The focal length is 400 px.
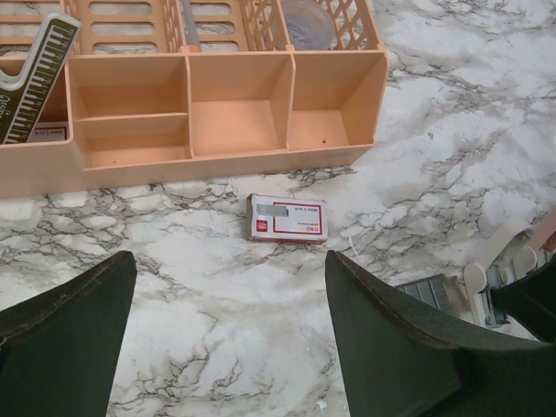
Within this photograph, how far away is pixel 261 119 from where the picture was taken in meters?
0.35

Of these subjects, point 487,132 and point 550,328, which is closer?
point 550,328

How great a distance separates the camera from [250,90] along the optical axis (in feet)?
1.11

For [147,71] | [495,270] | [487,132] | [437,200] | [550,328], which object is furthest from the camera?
[487,132]

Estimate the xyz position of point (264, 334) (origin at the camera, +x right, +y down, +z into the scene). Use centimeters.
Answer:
(-1.2, 10.2, 32.2)

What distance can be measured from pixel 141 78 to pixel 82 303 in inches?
8.97

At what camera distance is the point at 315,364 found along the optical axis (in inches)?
12.87

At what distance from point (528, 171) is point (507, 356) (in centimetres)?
48.1

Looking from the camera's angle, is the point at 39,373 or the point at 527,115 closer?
the point at 39,373

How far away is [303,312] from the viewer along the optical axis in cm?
33.6

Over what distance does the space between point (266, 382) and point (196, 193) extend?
0.17 meters

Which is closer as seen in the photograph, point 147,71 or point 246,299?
point 147,71

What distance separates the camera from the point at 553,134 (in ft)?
1.59

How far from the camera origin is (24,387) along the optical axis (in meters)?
0.07

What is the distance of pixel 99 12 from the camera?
1.190 feet

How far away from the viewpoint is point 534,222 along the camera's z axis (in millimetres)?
437

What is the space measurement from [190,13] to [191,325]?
0.29 meters

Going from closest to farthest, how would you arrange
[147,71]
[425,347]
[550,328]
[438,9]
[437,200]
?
[425,347] → [147,71] → [550,328] → [437,200] → [438,9]

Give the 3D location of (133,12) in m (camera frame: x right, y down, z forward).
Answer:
(-0.140, -0.190, 0.373)

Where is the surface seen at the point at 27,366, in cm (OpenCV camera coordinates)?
(-4.8, 3.0, 7.2)

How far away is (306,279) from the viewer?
34.6cm

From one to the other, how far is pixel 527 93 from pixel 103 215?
0.50 meters

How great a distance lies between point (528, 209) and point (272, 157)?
11.63 inches
